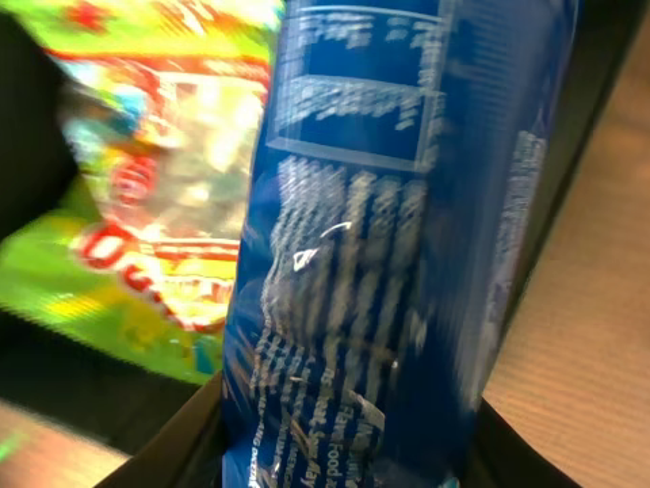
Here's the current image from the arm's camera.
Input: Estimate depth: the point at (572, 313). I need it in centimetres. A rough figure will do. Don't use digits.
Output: Eighteen centimetres
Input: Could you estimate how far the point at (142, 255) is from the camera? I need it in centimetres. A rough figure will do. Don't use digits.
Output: Nineteen centimetres
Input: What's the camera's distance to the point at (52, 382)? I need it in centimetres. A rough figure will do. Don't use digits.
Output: Nineteen centimetres
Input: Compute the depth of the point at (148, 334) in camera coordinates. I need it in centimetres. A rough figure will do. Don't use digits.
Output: Twenty centimetres
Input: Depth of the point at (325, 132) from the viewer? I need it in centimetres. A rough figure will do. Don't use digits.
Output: Six centimetres
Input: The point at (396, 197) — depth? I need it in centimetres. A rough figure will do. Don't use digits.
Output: Six centimetres
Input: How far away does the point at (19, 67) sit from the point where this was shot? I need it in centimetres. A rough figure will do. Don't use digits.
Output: Seventeen centimetres
